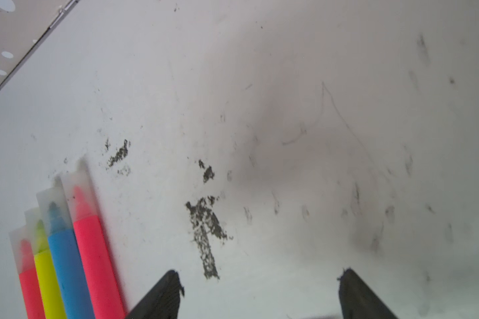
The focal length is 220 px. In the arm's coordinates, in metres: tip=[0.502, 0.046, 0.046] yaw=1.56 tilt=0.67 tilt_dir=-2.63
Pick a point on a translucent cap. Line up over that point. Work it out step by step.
Translucent cap: pixel (53, 202)
Going straight down, the gripper lands at: (279, 256)
Error right in the image ≈ -0.190 m
Error up in the image ≈ 0.022 m
Image right, in the arm's axes = (cos(yaw), sin(yaw)) = (cos(1.56), sin(1.56)) = (0.011, 1.000)
Image up, in the arm's axes = (-sin(yaw), cos(yaw)) = (-1.000, 0.011)
Move = error right × image right + error up × image up = -0.190 × (0.011, 1.000) + 0.022 × (-1.000, 0.011) = (-0.024, -0.190) m
Goal = tip + move = (0.502, 0.046) + (-0.024, -0.190) = (0.478, -0.144) m
Distance to move = √((-0.024)² + (-0.190)²) = 0.192 m
Lined up before the move (within 0.02 m)? 0.192 ≥ 0.02, so no
